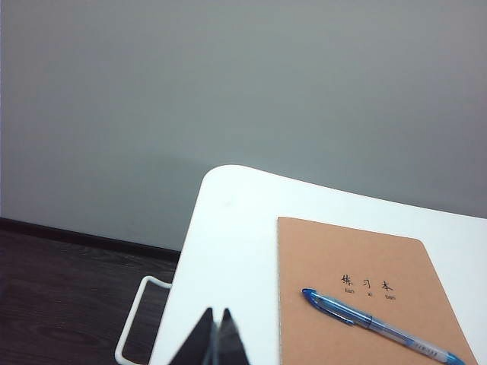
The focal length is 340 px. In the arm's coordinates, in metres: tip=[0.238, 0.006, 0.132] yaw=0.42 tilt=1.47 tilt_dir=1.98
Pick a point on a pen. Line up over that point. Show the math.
Pen: at (373, 325)
Where the gripper would land: below the image
Gap right in the image ≈ 0.143 m
Gap up in the image ≈ 0.131 m
Image right, in the arm's axes = (cos(yaw), sin(yaw)) = (cos(0.42), sin(0.42)) = (0.913, 0.408)
Image up, in the arm's axes = (-sin(yaw), cos(yaw)) = (-0.408, 0.913)
Move = gap right × image right + gap up × image up = 0.143 × (0.913, 0.408) + 0.131 × (-0.408, 0.913) = (0.077, 0.178) m
New position = tip + move = (0.238, 0.006) + (0.077, 0.178) = (0.315, 0.184) m
Distance to move = √(0.077² + 0.178²) = 0.194 m
Lined up before moving (within 0.02 m)? 0.194 ≥ 0.02, so no
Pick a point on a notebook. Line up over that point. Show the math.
Notebook: at (342, 258)
Where the gripper would land: below the image
Gap right in the image ≈ 0.133 m
Gap up in the image ≈ 0.211 m
Image right, in the arm's axes = (cos(yaw), sin(yaw)) = (cos(0.42), sin(0.42)) = (0.913, 0.408)
Image up, in the arm's axes = (-sin(yaw), cos(yaw)) = (-0.408, 0.913)
Move = gap right × image right + gap up × image up = 0.133 × (0.913, 0.408) + 0.211 × (-0.408, 0.913) = (0.035, 0.247) m
New position = tip + move = (0.238, 0.006) + (0.035, 0.247) = (0.273, 0.253) m
Distance to move = √(0.035² + 0.247²) = 0.249 m
Lined up before moving (within 0.02 m)? 0.249 ≥ 0.02, so no
